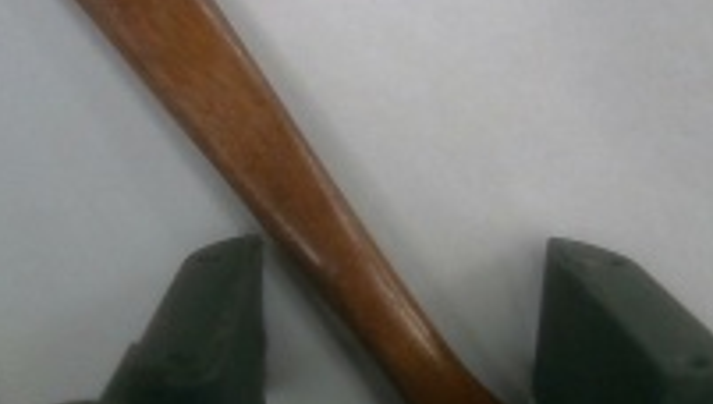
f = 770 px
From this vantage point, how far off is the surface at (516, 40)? 4.2 inches
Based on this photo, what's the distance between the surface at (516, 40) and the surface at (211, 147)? 1.7 inches
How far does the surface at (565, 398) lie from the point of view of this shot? 3.3 inches
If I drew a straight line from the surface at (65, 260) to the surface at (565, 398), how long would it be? 2.7 inches
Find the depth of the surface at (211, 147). 4.0 inches
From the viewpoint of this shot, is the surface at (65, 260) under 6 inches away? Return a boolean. true
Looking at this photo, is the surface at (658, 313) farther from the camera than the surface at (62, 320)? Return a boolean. false
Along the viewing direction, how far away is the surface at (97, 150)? 4.2 inches
